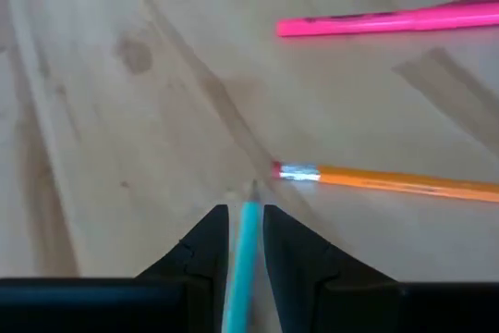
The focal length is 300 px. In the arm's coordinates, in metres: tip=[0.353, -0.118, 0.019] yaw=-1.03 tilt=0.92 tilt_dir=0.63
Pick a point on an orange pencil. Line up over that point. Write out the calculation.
Orange pencil: pixel (386, 180)
Where the gripper would land: (251, 237)
Offset right in the image ≈ 0.059 m
Offset up in the image ≈ 0.022 m
Image right, in the arm's axes = (cos(yaw), sin(yaw)) = (cos(-1.03), sin(-1.03)) = (0.515, -0.857)
Image up, in the arm's axes = (-sin(yaw), cos(yaw)) = (0.857, 0.515)
Move = offset right * image right + offset up * image up = 0.059 * (0.515, -0.857) + 0.022 * (0.857, 0.515) = (0.049, -0.039) m
Target = tip + move = (0.353, -0.118) + (0.049, -0.039) = (0.402, -0.157) m
Length of the move = sqrt(0.049^2 + (-0.039)^2) = 0.063 m
Lined up before moving (within 0.02 m)? 0.063 >= 0.02, so no
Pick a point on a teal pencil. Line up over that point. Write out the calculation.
Teal pencil: pixel (242, 264)
Where the gripper would land: (251, 237)
Offset right in the image ≈ -0.004 m
Offset up in the image ≈ -0.010 m
Image right, in the arm's axes = (cos(yaw), sin(yaw)) = (cos(-1.03), sin(-1.03)) = (0.515, -0.857)
Image up, in the arm's axes = (-sin(yaw), cos(yaw)) = (0.857, 0.515)
Move = offset right * image right + offset up * image up = -0.004 * (0.515, -0.857) + (-0.010) * (0.857, 0.515) = (-0.011, -0.002) m
Target = tip + move = (0.353, -0.118) + (-0.011, -0.002) = (0.342, -0.120) m
Length of the move = sqrt((-0.011)^2 + (-0.002)^2) = 0.011 m
Lined up before moving (within 0.02 m)? 0.011 < 0.02, so yes
